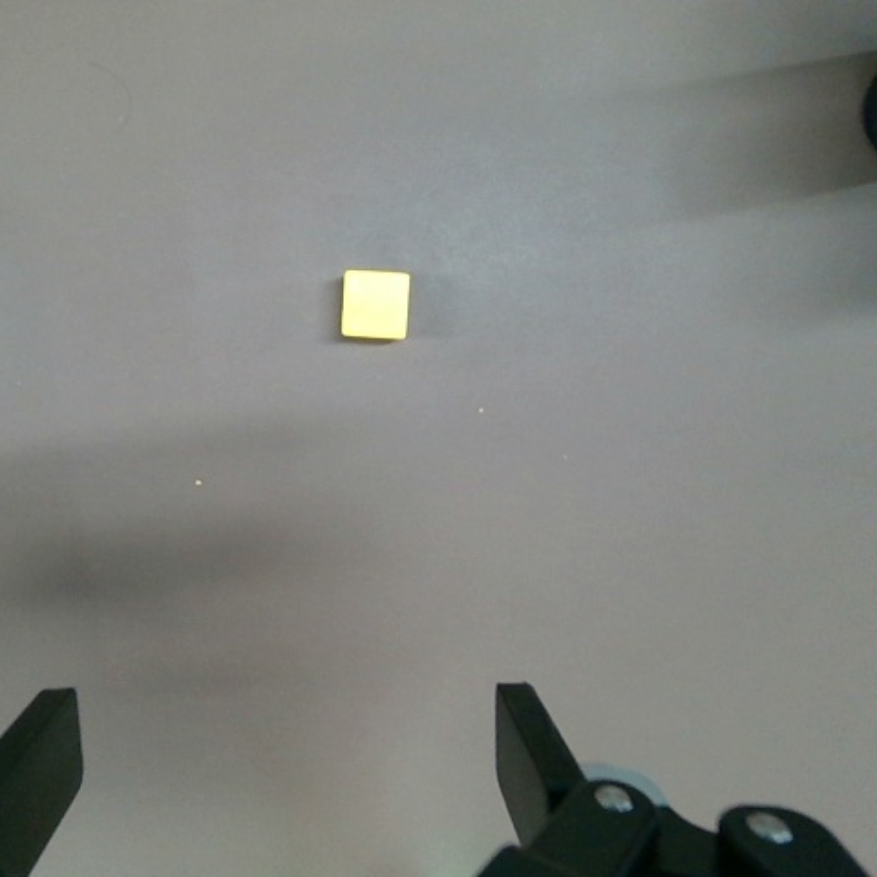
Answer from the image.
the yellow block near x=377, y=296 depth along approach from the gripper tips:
15.7 inches
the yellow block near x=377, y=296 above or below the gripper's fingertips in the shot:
above
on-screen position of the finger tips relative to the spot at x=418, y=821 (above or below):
above
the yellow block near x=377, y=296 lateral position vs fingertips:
right: 1.8 inches
